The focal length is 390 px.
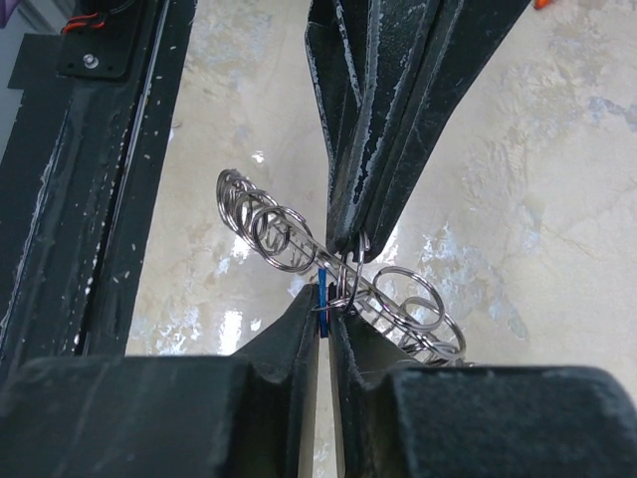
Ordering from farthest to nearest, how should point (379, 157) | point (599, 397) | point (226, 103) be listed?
point (226, 103), point (379, 157), point (599, 397)

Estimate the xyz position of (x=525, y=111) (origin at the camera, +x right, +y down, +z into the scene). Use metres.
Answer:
(0.196, -0.132, 0.383)

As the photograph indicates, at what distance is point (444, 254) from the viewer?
347mm

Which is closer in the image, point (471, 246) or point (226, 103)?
point (471, 246)

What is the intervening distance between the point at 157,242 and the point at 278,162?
0.13m

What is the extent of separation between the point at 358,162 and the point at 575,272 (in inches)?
13.02

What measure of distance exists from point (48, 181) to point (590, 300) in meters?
0.50

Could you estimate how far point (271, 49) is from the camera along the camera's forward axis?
404 mm

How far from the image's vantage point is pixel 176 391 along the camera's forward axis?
1.27 inches

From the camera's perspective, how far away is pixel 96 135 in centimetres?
37.5

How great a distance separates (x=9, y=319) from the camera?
328 millimetres

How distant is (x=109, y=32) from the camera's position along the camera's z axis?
15.52 inches

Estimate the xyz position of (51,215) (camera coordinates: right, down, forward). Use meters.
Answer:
(-0.251, -0.027, 0.353)

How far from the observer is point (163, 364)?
0.03 meters

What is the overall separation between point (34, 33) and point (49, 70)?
51 millimetres

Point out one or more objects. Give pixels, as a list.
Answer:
- blue key (321,297)

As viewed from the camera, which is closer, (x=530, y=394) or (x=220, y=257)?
(x=530, y=394)

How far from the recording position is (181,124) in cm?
38.3
